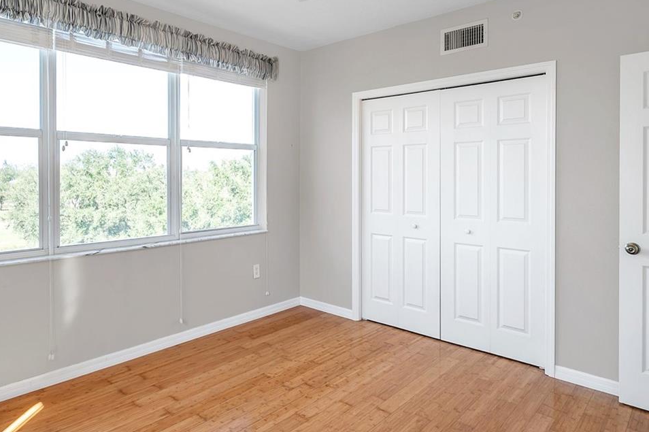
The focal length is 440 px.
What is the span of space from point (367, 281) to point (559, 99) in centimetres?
220

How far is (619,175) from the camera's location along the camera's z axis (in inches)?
115

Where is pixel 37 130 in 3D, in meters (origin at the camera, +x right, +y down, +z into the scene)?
(-1.85, -0.55, 2.63)

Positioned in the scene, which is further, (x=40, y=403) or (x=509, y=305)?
(x=509, y=305)

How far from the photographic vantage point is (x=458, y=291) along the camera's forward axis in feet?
12.4

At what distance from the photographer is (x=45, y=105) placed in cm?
265

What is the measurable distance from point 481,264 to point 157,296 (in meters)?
2.53

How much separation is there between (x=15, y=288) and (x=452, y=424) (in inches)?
105

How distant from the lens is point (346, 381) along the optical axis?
310cm

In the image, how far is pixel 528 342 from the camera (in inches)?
136

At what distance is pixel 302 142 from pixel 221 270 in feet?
5.25

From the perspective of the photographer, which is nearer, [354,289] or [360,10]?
[360,10]

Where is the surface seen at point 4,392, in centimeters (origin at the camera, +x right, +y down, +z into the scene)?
(-194, 106, 260)

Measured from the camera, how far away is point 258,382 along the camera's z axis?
9.88ft

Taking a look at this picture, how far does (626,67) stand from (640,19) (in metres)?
0.33

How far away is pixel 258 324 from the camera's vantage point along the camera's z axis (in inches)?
162

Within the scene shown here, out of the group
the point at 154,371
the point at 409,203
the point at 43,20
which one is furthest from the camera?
the point at 409,203

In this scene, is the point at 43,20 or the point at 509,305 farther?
the point at 509,305

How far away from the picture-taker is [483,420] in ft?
8.94

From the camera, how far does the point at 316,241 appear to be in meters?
4.60

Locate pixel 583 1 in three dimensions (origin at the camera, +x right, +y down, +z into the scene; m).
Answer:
(1.68, -1.42, 2.97)

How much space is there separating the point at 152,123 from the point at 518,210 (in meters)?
2.84

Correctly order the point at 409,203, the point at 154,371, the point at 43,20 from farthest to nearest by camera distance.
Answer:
the point at 409,203 → the point at 154,371 → the point at 43,20
